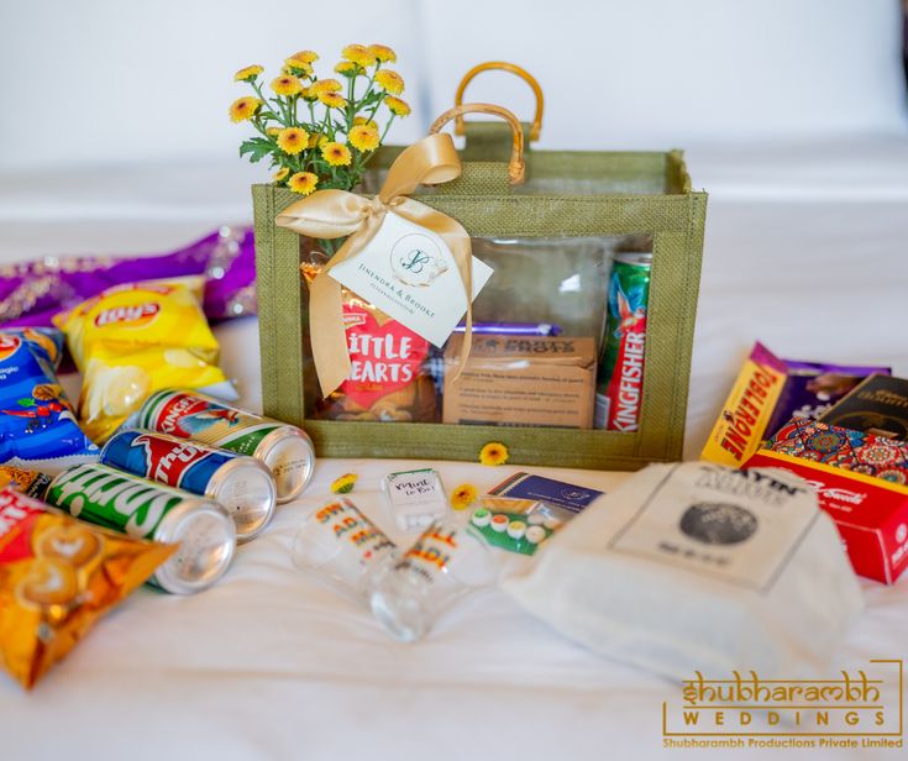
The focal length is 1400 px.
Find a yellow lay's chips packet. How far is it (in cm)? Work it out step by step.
Pixel: (138, 347)
Opposite edges: (79, 395), (199, 304)
Apparent span = sqrt((199 - 79)^2 + (395 - 304)^2) = 151 px
Physical span ≈ 13.0 cm
Distance = focal length * physical span / apparent span = 1400 * 13.0 / 151 = 120.5 cm
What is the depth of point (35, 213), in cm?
158.6
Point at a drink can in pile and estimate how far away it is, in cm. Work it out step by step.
Pixel: (151, 520)
Opposite edges: (57, 476), (230, 562)
Apparent span = sqrt((230 - 57)^2 + (562 - 476)^2) = 193 px
Physical span ≈ 13.2 cm
Distance = focal length * physical span / apparent span = 1400 * 13.2 / 193 = 95.8 cm
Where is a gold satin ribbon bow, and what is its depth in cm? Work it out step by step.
Pixel: (362, 230)
Opposite edges: (313, 358), (441, 134)
Apparent span = sqrt((441 - 313)^2 + (358 - 134)^2) = 258 px
Physical span ≈ 19.6 cm
Distance = focal length * physical span / apparent span = 1400 * 19.6 / 258 = 106.4 cm
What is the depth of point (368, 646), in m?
0.90
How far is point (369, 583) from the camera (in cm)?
93.8
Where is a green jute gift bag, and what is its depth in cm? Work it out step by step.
Pixel: (523, 263)
Opposite edges: (263, 348), (701, 248)
Apparent span = sqrt((701 - 263)^2 + (348 - 248)^2) = 449 px
Physical span ≈ 35.8 cm
Distance = focal length * physical span / apparent span = 1400 * 35.8 / 449 = 111.6 cm
